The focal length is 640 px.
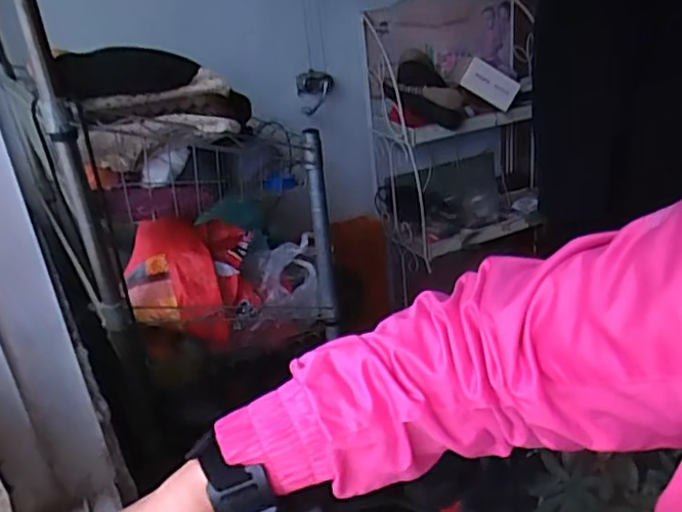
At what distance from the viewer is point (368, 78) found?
1.656 metres

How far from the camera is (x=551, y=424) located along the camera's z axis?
1.150 ft

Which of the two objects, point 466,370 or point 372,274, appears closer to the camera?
point 466,370

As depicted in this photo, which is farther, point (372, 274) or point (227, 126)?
point (372, 274)

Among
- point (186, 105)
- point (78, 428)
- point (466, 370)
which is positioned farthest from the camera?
point (186, 105)

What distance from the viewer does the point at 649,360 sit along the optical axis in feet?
0.924

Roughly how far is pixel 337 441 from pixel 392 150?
53.08 inches

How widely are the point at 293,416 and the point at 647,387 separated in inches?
8.04

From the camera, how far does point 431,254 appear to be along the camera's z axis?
1.682 meters

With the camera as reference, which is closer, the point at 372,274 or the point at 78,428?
the point at 78,428

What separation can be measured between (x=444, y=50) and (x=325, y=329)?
1028mm

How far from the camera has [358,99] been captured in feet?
5.547

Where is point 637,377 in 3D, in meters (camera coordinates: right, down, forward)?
(0.142, 0.058, 0.292)

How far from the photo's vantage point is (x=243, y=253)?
39.87 inches

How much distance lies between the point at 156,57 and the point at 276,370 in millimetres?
543

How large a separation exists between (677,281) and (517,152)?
176.5 cm

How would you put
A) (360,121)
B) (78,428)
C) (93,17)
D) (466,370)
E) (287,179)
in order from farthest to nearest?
(360,121) → (93,17) → (287,179) → (78,428) → (466,370)

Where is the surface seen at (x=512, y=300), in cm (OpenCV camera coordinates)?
(9.8, 2.5, 35.6)

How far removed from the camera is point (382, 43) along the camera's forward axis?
5.261 ft

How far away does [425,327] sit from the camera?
15.52 inches

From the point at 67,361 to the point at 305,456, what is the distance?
0.248 m

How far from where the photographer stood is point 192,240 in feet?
3.123

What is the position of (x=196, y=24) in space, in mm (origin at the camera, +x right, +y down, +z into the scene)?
(-305, -494, 1412)
